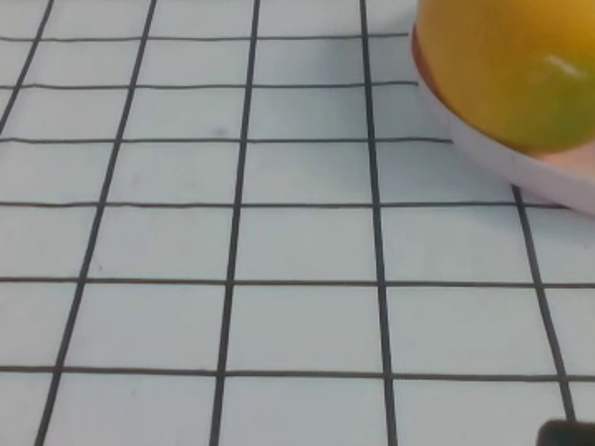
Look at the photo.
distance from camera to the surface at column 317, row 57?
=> 43.4 cm.
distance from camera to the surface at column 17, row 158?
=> 38.1 cm.
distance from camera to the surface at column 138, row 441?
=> 27.4 cm.
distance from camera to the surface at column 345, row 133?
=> 39.0 cm.
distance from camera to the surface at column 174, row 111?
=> 40.4 cm.
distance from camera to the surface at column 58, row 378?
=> 29.2 cm.
